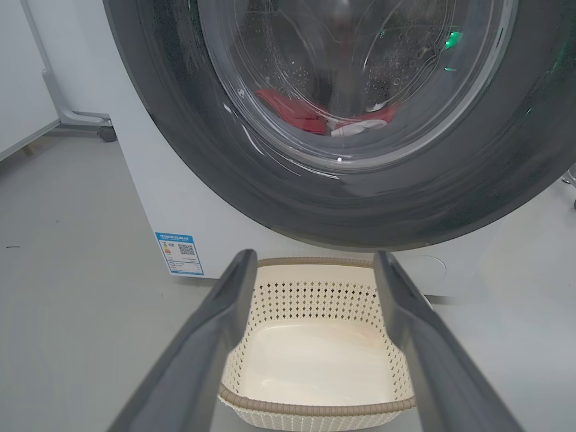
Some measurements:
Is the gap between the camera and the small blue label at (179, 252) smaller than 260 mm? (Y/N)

N

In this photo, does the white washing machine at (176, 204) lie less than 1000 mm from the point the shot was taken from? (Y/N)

Y

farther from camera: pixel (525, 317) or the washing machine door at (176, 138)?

pixel (525, 317)

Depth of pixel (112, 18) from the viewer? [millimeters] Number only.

322

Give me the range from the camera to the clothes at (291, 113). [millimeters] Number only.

408

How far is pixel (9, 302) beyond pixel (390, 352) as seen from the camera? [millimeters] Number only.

128

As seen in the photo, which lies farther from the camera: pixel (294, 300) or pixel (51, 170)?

pixel (51, 170)

